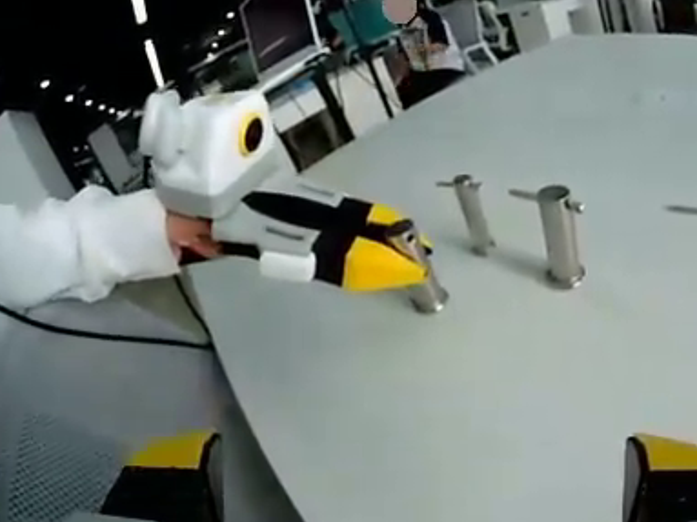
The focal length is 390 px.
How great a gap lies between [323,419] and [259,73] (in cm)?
100.1

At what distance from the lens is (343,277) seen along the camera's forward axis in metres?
0.222

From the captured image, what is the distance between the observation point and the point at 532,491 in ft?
0.437

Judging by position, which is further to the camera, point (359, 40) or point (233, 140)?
point (359, 40)

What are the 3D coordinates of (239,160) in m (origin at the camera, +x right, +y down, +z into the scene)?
(-0.067, -0.060, 0.222)

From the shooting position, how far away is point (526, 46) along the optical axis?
9.489ft

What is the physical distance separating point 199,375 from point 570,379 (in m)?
0.296

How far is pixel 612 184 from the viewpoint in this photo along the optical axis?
27.0 cm

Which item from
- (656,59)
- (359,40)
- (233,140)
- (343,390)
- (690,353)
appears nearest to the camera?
(690,353)

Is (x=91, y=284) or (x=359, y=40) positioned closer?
(x=91, y=284)

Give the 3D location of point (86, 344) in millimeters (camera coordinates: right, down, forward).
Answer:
(-216, 64, 258)

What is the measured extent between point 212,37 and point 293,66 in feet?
14.169

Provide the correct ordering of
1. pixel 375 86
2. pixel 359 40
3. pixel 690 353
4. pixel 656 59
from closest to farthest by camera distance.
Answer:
pixel 690 353 < pixel 656 59 < pixel 359 40 < pixel 375 86

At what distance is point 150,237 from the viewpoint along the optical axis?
0.814ft

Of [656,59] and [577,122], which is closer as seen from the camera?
[577,122]

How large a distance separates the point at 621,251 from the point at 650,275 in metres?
0.031

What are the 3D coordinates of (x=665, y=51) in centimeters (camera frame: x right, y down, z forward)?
(61.9, -44.1, 50.1)

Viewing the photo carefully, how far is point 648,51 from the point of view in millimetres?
530

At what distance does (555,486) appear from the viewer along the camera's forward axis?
0.129 m

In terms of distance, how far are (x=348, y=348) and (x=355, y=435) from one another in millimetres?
72

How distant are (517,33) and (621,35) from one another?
2.766 metres

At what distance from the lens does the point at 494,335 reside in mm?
214

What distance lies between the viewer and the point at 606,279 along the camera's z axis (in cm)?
20.2
